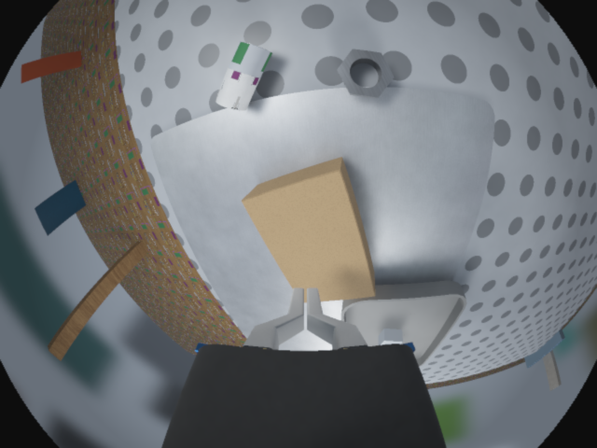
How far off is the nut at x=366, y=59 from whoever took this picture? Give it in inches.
4
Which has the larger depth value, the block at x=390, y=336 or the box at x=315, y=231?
block
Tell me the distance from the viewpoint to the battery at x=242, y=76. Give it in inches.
4
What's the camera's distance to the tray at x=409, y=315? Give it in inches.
9
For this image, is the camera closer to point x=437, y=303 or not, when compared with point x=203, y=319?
yes
